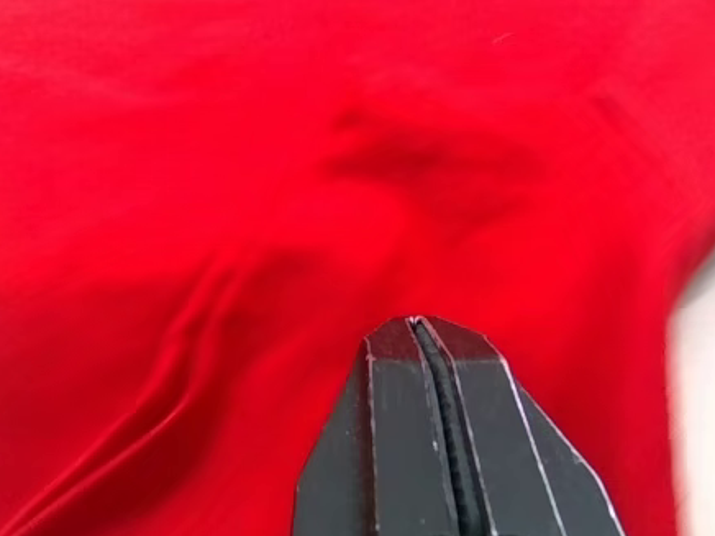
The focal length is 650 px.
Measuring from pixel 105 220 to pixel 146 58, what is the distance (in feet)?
0.181

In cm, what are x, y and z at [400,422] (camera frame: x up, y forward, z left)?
(-1.6, 6.7, -0.4)

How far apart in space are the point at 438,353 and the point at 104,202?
0.249ft

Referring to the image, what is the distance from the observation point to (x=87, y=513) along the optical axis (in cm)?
8.8

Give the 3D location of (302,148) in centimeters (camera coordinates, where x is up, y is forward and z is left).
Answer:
(2.4, 12.8, 1.1)

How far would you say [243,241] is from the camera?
112 mm

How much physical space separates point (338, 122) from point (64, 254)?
0.058m

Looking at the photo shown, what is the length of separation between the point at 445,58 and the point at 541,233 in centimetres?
5.1

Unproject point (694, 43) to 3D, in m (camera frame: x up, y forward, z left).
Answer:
(0.051, 0.147, -0.076)

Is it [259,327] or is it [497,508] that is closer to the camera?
[497,508]

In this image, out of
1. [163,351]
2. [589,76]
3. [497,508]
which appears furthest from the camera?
[589,76]

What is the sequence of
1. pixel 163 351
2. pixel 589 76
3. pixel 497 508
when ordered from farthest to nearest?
pixel 589 76
pixel 163 351
pixel 497 508

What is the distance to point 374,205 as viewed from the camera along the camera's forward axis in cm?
11.7

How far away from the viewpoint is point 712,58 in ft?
0.476

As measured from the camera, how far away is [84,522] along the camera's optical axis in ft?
0.287

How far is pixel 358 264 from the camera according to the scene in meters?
0.109

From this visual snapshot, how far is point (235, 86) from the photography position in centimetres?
14.4

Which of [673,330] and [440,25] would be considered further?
[440,25]

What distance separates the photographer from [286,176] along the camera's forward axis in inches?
4.85

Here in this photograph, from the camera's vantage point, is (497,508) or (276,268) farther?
(276,268)

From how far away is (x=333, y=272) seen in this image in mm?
108

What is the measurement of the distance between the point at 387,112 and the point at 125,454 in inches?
3.14
